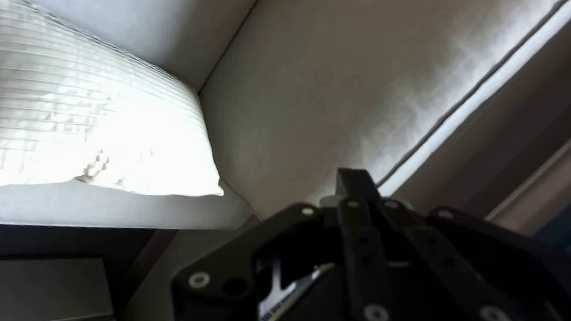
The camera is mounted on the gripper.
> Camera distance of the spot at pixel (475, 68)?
approx. 0.550 m
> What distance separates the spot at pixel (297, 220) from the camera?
approx. 0.113 m
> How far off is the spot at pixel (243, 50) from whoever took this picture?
approx. 0.704 m
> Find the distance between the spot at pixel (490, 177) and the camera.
approx. 1.093 m
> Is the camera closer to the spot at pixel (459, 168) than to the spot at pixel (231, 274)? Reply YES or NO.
NO
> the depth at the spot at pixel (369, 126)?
approx. 0.613 m
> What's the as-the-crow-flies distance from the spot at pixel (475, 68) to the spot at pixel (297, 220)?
approx. 0.564 m
